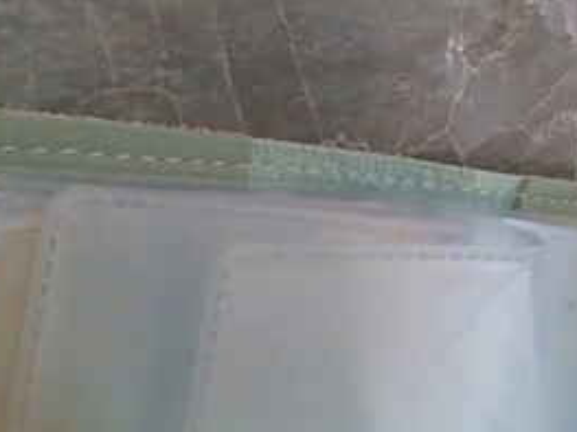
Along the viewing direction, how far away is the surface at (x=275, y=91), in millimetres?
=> approx. 102 millimetres
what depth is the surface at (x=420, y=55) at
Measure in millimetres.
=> approx. 114 millimetres
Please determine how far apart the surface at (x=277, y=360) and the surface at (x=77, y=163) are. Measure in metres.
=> approx. 0.03 metres
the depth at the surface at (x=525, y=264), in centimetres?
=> approx. 13 centimetres
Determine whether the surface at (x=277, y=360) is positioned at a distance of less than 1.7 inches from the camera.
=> no
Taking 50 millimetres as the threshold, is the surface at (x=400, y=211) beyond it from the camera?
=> yes
